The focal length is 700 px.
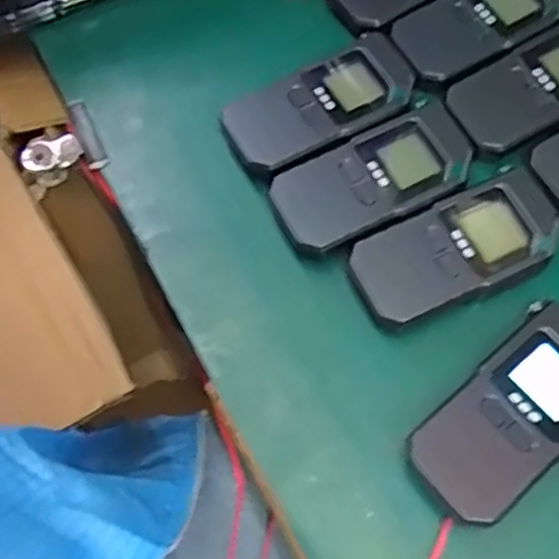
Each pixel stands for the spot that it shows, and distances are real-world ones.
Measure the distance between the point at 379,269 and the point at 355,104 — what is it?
10.5cm

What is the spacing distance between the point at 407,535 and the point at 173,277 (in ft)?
0.59

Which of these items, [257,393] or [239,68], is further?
[239,68]

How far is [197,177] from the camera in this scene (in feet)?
1.35

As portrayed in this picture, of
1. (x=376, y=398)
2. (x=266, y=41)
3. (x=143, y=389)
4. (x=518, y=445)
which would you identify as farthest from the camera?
(x=143, y=389)

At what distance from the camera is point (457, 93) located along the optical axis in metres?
0.41

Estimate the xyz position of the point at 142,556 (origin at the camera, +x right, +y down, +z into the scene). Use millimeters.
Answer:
(-56, 113, 294)

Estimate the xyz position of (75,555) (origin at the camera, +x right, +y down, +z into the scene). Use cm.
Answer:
(-7.8, 10.6, 27.9)

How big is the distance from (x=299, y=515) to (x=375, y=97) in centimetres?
23.5

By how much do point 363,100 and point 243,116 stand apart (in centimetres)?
7.1

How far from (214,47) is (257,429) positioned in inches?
9.75

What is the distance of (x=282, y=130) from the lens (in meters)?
0.40

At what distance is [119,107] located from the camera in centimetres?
44.0

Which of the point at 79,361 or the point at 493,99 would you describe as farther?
the point at 79,361

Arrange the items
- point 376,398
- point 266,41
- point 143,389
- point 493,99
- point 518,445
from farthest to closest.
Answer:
point 143,389, point 266,41, point 493,99, point 376,398, point 518,445

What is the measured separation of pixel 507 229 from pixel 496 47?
5.04 inches

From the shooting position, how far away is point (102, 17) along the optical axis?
1.521 ft

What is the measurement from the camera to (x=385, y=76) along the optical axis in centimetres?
41.2

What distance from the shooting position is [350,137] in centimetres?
39.5

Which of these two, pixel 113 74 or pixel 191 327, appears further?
pixel 113 74

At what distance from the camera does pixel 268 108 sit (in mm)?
402

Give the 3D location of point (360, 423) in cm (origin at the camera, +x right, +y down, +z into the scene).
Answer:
(4.0, 7.1, 34.3)

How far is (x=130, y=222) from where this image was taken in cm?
40.4
